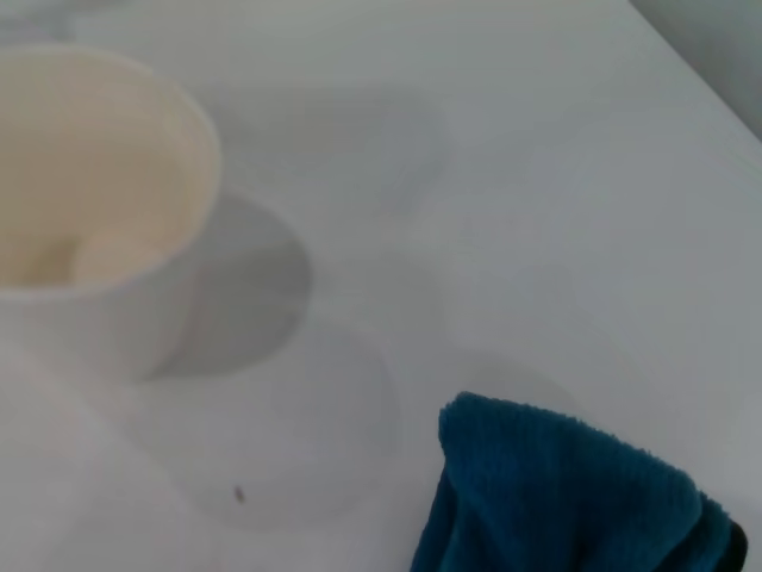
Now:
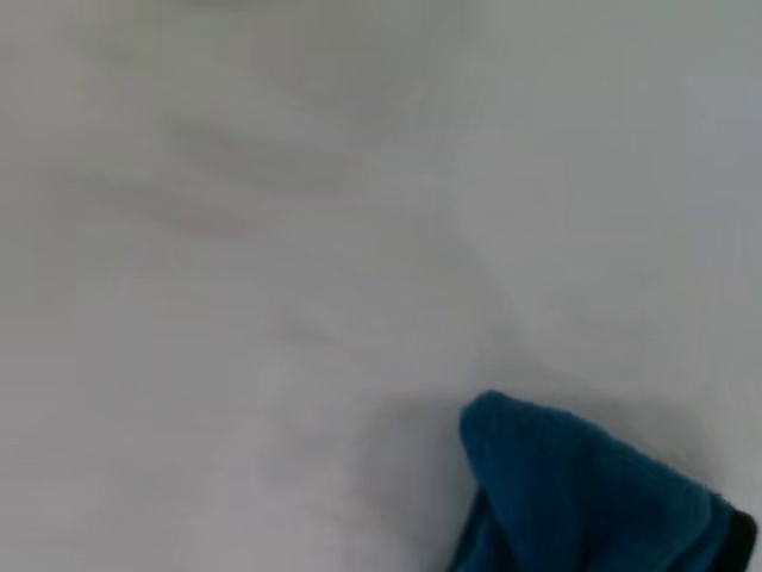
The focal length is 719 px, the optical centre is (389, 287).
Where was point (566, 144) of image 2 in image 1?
[593, 375]
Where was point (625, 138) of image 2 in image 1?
[648, 352]
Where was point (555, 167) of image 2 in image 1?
[588, 401]
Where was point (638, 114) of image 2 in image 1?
[654, 325]
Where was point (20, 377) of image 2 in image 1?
out of view
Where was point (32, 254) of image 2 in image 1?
out of view
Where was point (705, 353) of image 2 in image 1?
out of view
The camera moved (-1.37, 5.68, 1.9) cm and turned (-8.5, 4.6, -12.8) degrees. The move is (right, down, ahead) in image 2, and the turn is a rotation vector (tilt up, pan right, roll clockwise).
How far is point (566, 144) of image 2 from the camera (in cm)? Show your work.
In image 1: (593, 375)
Lens distortion: small
Corrected for the turn = (593, 375) rotated by (8.5, -4.6, 12.8) degrees = (518, 303)
Shift in y = 303 - 144 = 159 px
Pixels from centre = 303 - 287 = 16 px
Depth = (focal length × move down - pixels from centre × move ahead) / shift = (719 × 5.68 - 16 × 1.9) / 159 = (4083.92 - 30.4) / 159 = 4053.52 / 159 = 25.5 cm
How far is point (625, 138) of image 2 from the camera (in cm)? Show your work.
In image 1: (648, 352)
Lens distortion: small
Corrected for the turn = (648, 352) rotated by (8.5, -4.6, 12.8) degrees = (575, 293)
Shift in y = 293 - 138 = 155 px
Pixels from centre = 293 - 287 = 6 px
Depth = (focal length × move down - pixels from centre × move ahead) / shift = (719 × 5.68 - 6 × 1.9) / 155 = (4083.92 - 11.4) / 155 = 4072.52 / 155 = 26.3 cm
